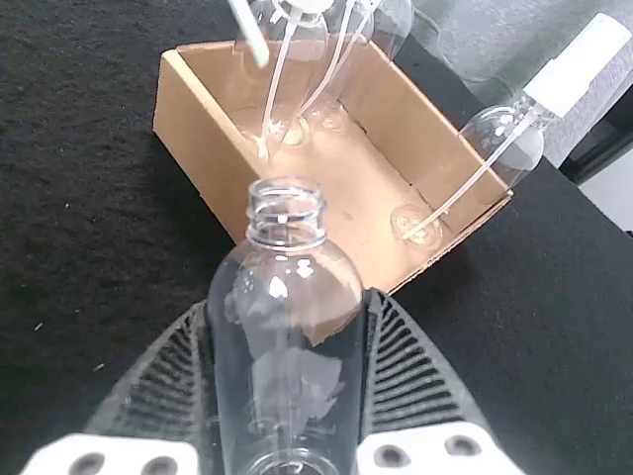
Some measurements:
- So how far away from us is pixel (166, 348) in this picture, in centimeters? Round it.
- It's about 10cm away.
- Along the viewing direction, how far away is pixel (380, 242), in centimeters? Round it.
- I'd say 27cm.
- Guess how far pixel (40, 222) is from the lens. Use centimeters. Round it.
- Around 19cm.
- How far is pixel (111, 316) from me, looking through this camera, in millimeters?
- Around 187mm.
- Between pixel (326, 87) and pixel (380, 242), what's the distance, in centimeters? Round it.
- Estimated: 10cm.
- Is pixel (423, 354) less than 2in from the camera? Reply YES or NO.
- NO.
